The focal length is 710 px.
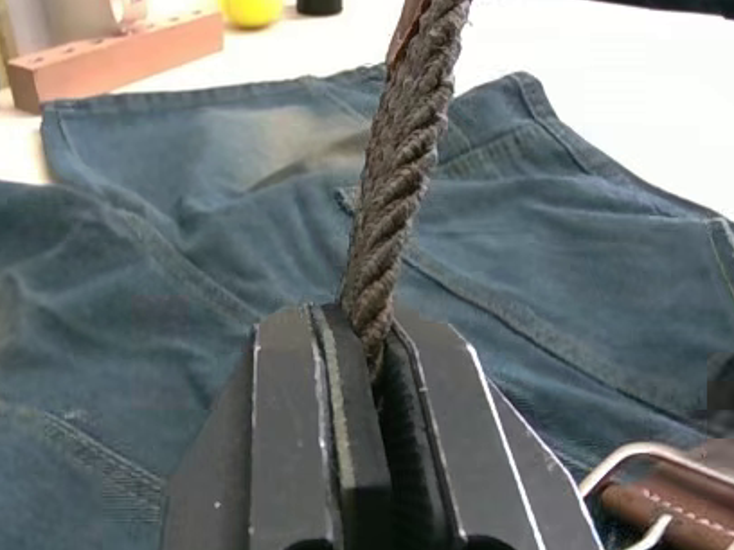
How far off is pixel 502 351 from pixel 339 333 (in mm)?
211

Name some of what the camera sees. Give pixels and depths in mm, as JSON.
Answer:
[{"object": "braided belt", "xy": [423, 90], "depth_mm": 83}]

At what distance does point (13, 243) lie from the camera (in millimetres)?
328

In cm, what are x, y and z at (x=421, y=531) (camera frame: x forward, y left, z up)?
(6.1, -0.5, -2.3)

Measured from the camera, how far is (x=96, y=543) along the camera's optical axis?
0.20 meters

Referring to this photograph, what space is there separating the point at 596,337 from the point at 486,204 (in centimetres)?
12.0

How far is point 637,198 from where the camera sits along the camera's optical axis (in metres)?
0.40

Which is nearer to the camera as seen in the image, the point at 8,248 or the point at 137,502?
the point at 137,502

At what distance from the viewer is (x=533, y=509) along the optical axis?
61 mm

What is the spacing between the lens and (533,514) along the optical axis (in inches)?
2.37

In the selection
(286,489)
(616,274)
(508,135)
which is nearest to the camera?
(286,489)

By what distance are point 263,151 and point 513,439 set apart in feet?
1.31

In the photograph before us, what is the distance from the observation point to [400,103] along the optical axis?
8.8 cm

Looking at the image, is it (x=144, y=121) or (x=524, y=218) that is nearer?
(x=524, y=218)

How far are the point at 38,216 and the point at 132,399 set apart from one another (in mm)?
138

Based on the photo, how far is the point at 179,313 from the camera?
0.29 m

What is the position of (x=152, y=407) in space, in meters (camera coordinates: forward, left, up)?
(0.247, 0.079, -0.048)

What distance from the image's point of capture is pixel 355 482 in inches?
2.38
